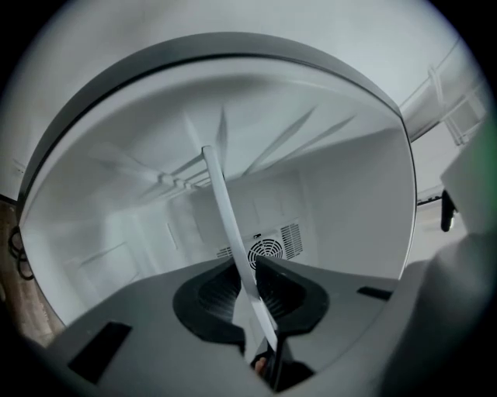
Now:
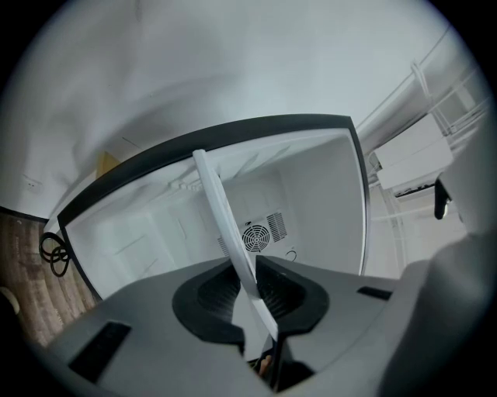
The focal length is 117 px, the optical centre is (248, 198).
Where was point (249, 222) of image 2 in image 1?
[259, 235]
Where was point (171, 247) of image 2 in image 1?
[158, 259]
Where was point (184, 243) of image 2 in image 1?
[174, 256]
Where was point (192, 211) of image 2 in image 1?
[186, 216]
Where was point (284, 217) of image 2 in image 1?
[301, 229]
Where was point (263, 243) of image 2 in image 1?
hidden
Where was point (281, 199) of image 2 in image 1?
[299, 207]
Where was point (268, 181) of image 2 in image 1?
[284, 183]
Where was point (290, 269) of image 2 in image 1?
on the gripper
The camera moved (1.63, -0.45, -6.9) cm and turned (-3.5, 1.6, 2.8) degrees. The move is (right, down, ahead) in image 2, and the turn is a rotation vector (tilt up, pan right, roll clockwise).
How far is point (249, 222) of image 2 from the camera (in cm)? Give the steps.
In image 1: (259, 235)
Lens distortion: small
Corrected for the turn = (259, 235) rotated by (3.5, -1.6, -2.8) degrees = (257, 227)
Shift in x = 257 - 249 = 8 px, too small to triangulate
Estimated depth: about 31.6 cm
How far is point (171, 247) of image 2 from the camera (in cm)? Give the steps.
In image 1: (158, 259)
Lens distortion: too large to triangulate
Estimated depth: about 27.4 cm
